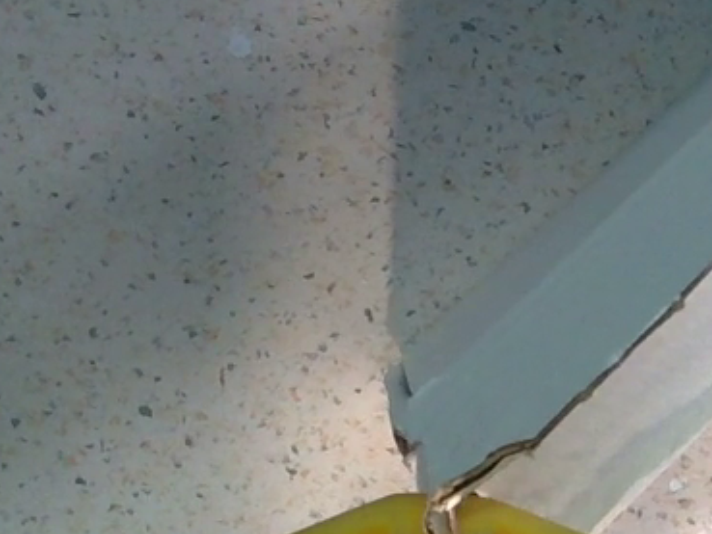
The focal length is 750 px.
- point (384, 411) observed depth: 22.8 cm
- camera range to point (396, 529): 8.0 cm
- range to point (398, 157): 23.5 cm
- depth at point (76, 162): 24.1 cm
